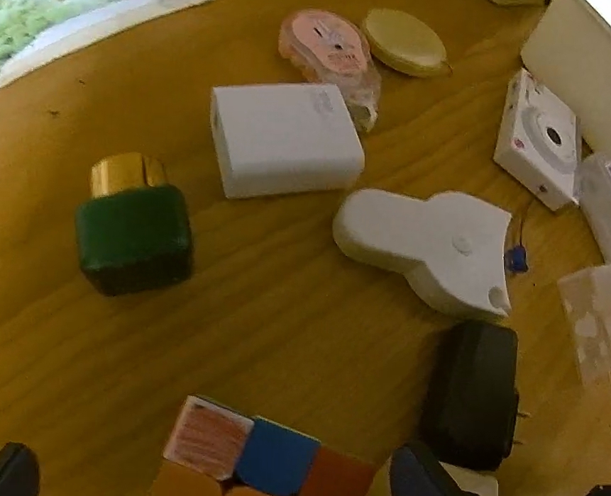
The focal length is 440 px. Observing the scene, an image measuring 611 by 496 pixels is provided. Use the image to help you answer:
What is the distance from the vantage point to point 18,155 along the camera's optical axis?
0.542 ft

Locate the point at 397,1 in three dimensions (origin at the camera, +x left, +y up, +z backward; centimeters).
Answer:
(-7.5, 17.8, -27.5)

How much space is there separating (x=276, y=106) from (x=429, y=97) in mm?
113

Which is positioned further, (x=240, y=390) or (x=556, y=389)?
(x=556, y=389)

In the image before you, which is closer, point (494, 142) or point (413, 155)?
point (413, 155)

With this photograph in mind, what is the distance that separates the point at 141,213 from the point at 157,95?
91mm

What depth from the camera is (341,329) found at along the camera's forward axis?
0.17 metres

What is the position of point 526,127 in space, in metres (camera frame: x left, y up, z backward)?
(-0.131, 0.074, -0.225)

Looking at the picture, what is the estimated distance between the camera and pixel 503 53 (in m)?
0.29

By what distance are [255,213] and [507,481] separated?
0.557 feet

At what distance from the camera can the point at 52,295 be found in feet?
0.48

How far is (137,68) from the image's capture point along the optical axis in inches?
7.78

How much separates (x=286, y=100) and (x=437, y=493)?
15.0 cm

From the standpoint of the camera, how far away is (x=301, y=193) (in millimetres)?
191

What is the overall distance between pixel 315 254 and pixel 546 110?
190 millimetres

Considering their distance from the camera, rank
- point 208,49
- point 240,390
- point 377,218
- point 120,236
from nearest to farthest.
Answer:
point 120,236
point 240,390
point 377,218
point 208,49

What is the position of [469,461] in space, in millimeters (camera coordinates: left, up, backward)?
(-68, -78, -146)

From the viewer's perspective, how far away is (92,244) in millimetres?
124

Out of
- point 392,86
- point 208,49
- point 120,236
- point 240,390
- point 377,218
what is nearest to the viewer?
point 120,236

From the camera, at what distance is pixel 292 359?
0.536 feet

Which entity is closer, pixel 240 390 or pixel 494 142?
pixel 240 390

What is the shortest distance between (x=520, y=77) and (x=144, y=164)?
0.24 metres

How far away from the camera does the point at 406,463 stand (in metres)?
0.10
